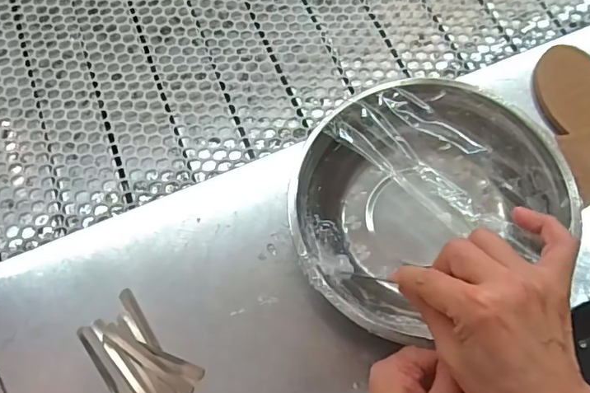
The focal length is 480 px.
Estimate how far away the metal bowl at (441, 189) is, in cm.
40.7
